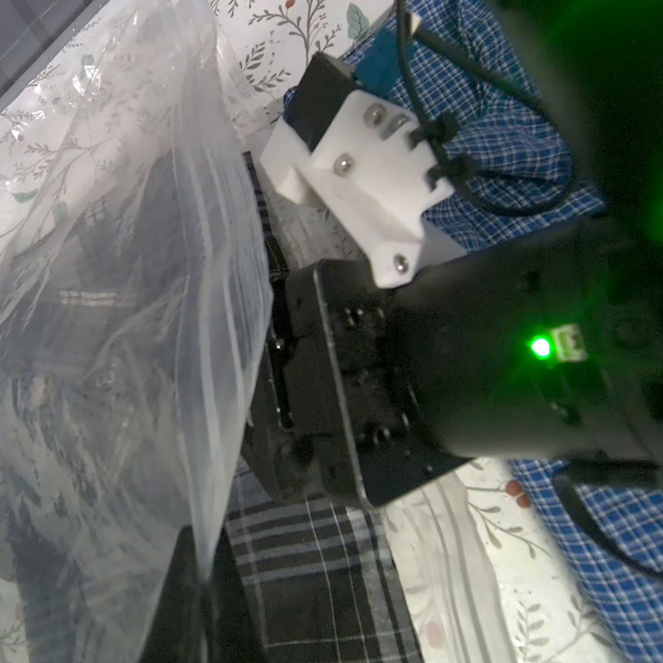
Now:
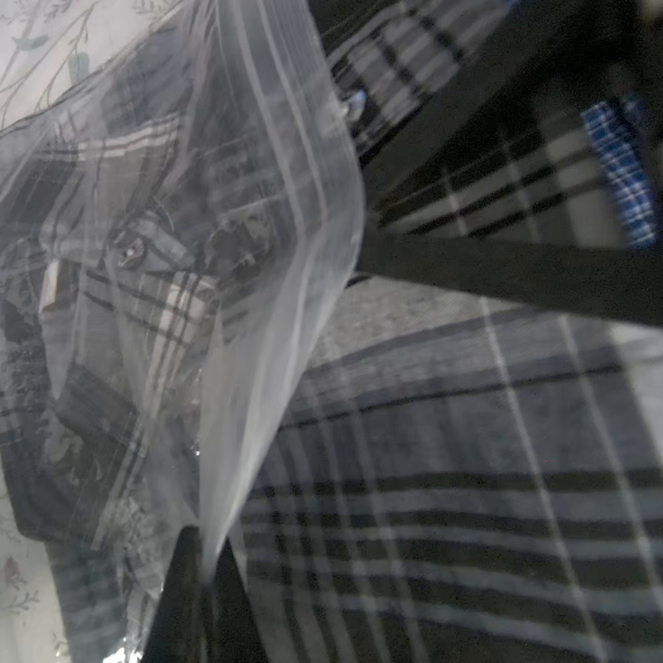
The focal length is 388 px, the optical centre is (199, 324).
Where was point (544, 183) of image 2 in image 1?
moved
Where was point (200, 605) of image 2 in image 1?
on the gripper
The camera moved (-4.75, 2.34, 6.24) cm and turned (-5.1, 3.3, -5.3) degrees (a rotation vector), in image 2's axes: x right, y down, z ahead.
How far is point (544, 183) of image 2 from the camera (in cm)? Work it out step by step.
Match in image 1: it moved, so can't triangulate
Depth by eye ~ 7.8 cm
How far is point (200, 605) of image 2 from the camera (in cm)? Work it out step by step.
Match in image 1: it moves with the camera, so can't triangulate
Depth by eye ~ 7.0 cm
